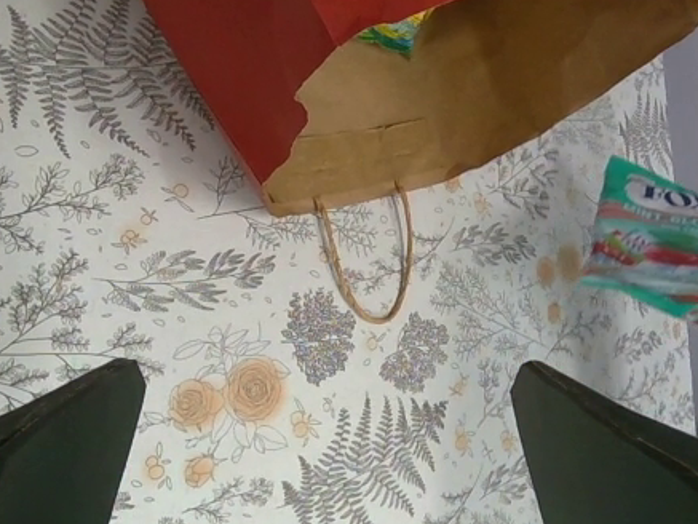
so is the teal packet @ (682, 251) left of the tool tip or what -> No
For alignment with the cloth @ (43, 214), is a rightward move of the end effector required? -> No
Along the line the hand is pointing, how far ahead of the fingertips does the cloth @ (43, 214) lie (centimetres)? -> About 15.0 centimetres
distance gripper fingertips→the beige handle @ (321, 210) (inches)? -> About 10.9 inches
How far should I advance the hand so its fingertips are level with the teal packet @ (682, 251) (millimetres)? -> About 234 millimetres
